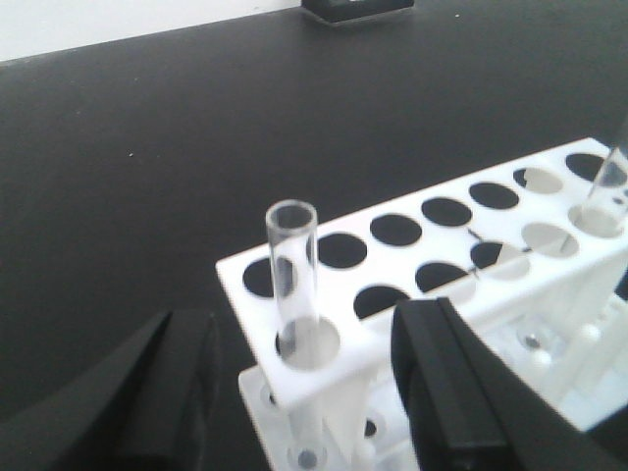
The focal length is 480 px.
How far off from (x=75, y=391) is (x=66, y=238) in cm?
30.6

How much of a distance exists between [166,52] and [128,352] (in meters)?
0.584

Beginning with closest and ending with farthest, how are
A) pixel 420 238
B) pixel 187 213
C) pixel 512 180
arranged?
pixel 420 238 → pixel 512 180 → pixel 187 213

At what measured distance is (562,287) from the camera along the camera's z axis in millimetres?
245

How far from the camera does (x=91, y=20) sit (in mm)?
613

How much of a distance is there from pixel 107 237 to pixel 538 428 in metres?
0.334

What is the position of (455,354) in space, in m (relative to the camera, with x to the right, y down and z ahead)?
(0.029, 0.027, 0.092)

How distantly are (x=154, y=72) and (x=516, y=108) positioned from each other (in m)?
0.399

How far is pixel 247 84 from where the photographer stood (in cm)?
54.1

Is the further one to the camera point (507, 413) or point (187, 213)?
point (187, 213)

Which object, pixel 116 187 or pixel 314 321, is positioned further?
pixel 116 187

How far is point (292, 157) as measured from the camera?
1.420ft

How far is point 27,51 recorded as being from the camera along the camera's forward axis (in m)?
0.598

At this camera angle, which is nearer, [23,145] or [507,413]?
[507,413]

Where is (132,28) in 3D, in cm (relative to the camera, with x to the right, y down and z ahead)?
(-22.3, -24.2, 64.3)

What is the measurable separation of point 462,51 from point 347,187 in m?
0.317

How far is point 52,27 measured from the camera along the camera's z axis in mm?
597

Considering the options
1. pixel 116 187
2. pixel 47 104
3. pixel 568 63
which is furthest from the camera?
pixel 568 63

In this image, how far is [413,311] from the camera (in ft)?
0.351

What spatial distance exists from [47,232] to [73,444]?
0.335 meters

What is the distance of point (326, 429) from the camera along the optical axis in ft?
0.771

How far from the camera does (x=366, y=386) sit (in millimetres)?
183

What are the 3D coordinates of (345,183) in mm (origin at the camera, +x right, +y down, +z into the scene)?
(35, -24, 401)
